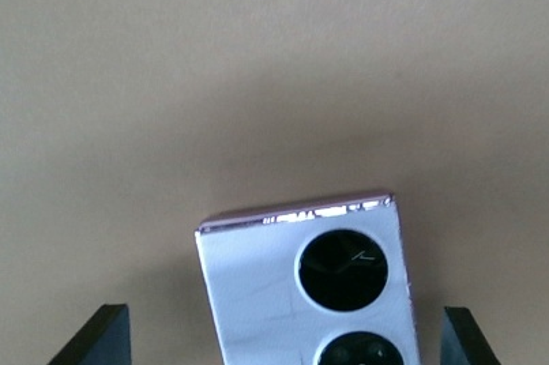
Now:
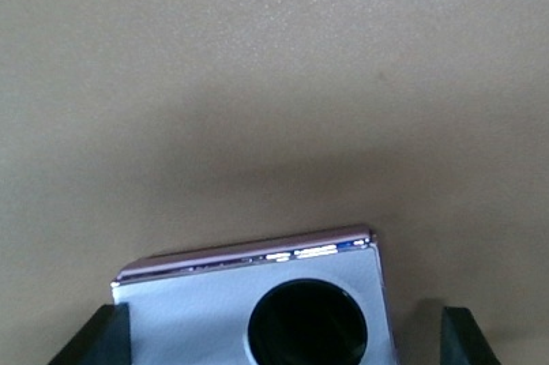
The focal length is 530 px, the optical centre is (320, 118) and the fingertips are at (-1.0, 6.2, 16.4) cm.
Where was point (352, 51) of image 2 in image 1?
[376, 56]
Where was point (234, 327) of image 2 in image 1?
[288, 265]
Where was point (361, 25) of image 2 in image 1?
[383, 36]
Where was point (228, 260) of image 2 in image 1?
[283, 215]
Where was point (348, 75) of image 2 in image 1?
[373, 74]
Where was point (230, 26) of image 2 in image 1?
[282, 36]
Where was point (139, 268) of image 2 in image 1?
[215, 222]
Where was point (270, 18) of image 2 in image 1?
[313, 30]
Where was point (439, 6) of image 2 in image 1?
[444, 21]
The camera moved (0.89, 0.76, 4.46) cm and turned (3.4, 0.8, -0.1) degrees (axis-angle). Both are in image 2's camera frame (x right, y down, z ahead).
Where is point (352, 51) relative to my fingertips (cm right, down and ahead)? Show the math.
Match in image 1: (376, 56)
Lens distortion: small
Corrected for the turn = (376, 56) rotated by (-3.4, -0.8, 0.1) degrees = (368, 88)
Shift in y = 88 − 51 = 37 px
Pixels from centre = 88 − 118 = -30 px
Depth = (focal length × move down − pixels from centre × move ahead) / shift = (530 × 0.76 − (-30) × 4.46) / 37 = (402.8 − (-133.8)) / 37 = 536.6 / 37 = 14.5 cm
Right of the camera = (x − centre x) × depth / focal length = (352 − 320) × 14.5 / 530 = 0.9 cm
Down from the camera = (y − centre y) × depth / focal length = (51 − 118) × 14.5 / 530 = -1.8 cm
Offset = (right, down, depth) − fingertips = (0.9, -1.8, 14.5) − (-1.0, 6.2, 16.4) = (1.9, -8.0, -1.9) cm
Between the fingers? no
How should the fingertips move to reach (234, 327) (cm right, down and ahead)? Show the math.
Match in image 1: (288, 265)
Lens distortion: small
Corrected for the turn = (288, 265) rotated by (-3.4, -0.8, 0.1) degrees = (280, 300)
Shift in x = 280 − 234 = 46 px
Pixels from centre = 280 − 320 = -40 px
Depth = (focal length × move right − pixels from centre × move ahead) / shift = (530 × 0.89 − (-40) × 4.46) / 46 = (471.7 − (-178.4)) / 46 = 650.1 / 46 = 14.1 cm
Right of the camera = (x − centre x) × depth / focal length = (234 − 320) × 14.1 / 530 = -2.3 cm
Down from the camera = (y − centre y) × depth / focal length = (327 − 118) × 14.1 / 530 = 5.6 cm
Offset = (right, down, depth) − fingertips = (-2.3, 5.6, 14.1) − (-1.0, 6.2, 16.4) = (-1.3, -0.6, -2.3) cm
Between the fingers? yes
